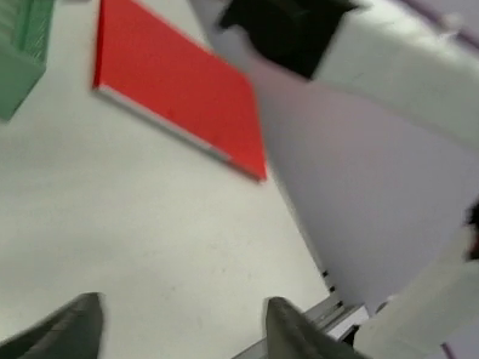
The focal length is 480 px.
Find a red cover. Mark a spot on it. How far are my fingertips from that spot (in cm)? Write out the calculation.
Where the fingertips would meet: at (182, 305), depth ≈ 14.9 cm
Red cover: at (153, 70), depth ≈ 66.1 cm
Ahead = object depth − fingertip depth = 66.1 − 14.9 = 51.2 cm
Right of the fingertips ≈ -5.9 cm
Down from the fingertips ≈ -26.9 cm
Total distance = √(ahead² + right² + down²) = √(51.2² + (-5.9)² + (-26.9)²) = 58.1 cm
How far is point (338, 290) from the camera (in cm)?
81.7
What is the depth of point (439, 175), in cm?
73.5
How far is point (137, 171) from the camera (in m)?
0.585
